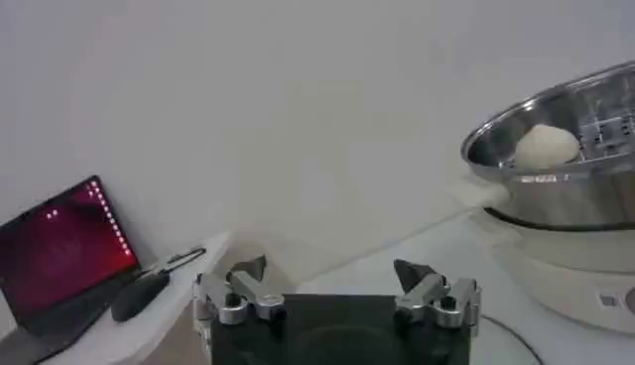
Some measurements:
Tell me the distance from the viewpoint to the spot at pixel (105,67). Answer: around 70.2 cm
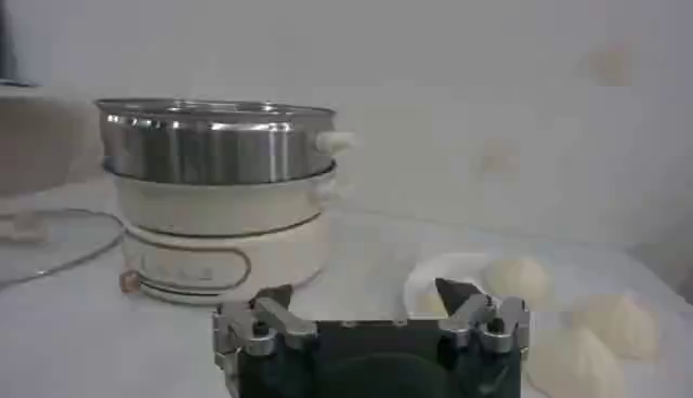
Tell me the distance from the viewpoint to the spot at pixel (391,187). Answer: around 73.3 cm
